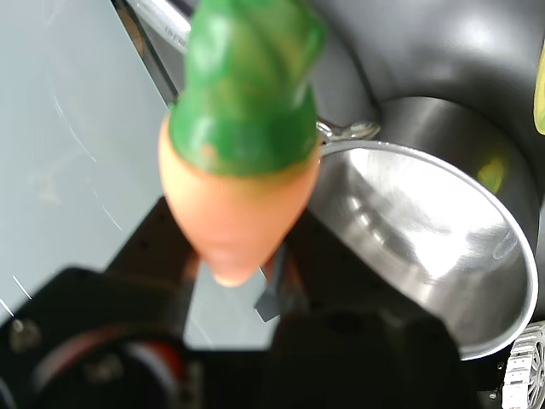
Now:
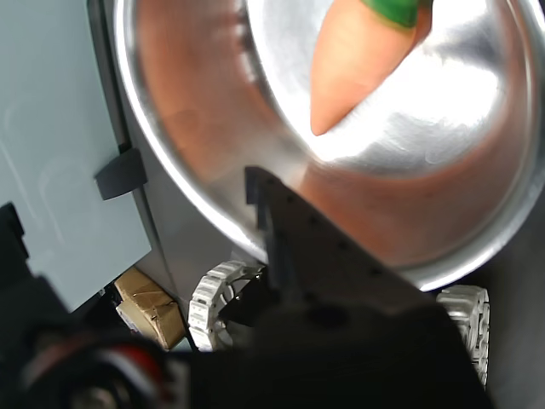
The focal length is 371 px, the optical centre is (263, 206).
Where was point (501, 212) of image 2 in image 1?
[522, 308]
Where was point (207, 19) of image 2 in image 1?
[334, 202]
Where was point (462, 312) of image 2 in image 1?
[531, 342]
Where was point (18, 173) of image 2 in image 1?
[194, 317]
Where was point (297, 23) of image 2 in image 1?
[394, 189]
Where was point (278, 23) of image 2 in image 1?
[381, 190]
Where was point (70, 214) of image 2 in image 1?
[243, 335]
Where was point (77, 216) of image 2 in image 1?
[249, 335]
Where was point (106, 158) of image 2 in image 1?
[262, 287]
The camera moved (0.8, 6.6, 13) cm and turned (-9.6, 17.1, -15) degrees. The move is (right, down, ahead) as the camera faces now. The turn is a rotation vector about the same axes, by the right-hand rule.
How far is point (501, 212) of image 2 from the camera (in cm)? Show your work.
Match in image 1: (522, 308)
Lens distortion: too large to triangulate
Depth ≈ 10.8 cm
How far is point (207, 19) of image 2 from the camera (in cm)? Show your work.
Match in image 1: (334, 202)
Lens distortion: too large to triangulate
Depth ≈ 21.5 cm
